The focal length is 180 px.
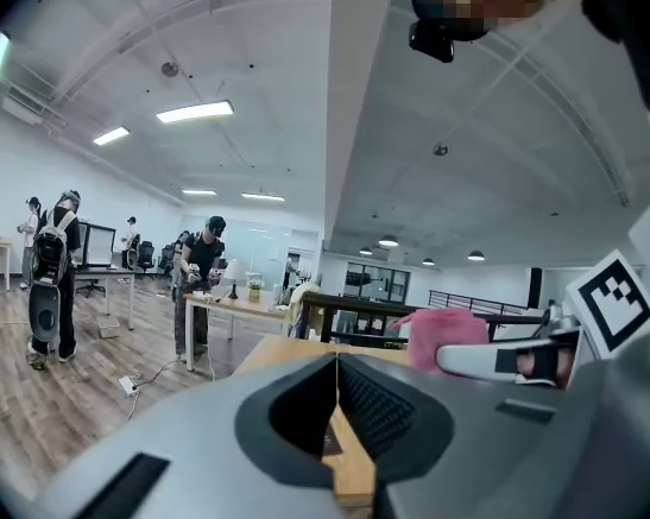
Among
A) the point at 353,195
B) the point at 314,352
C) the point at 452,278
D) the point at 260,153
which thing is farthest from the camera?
the point at 452,278

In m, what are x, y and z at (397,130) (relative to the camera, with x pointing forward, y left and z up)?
(2.442, -1.168, 2.146)

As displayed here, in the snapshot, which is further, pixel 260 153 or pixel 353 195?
pixel 353 195

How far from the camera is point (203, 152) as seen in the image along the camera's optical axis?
3.733 m

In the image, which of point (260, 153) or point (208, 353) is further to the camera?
point (260, 153)

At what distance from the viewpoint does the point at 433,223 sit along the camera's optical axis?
17.577 ft

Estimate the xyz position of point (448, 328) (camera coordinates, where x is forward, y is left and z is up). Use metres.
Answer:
(0.145, -0.120, -0.067)

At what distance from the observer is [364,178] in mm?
4025

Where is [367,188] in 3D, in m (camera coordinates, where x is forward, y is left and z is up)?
(4.373, -1.096, 1.857)

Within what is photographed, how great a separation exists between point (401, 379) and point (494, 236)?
7.107 m

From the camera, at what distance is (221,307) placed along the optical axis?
4.440ft

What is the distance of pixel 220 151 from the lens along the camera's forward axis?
12.251 ft

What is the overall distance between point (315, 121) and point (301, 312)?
3.287 meters

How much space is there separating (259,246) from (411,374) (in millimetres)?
5790

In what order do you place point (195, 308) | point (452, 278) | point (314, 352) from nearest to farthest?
point (314, 352) < point (195, 308) < point (452, 278)

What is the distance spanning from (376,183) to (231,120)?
3.451 meters

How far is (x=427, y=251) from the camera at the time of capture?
20.593ft

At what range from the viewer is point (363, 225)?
6.198m

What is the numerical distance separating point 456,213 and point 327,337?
5395 millimetres

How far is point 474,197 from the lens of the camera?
11.469 ft

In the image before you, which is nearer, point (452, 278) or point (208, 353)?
point (208, 353)

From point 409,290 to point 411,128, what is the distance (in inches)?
221.05

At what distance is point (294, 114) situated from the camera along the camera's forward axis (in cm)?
263.4
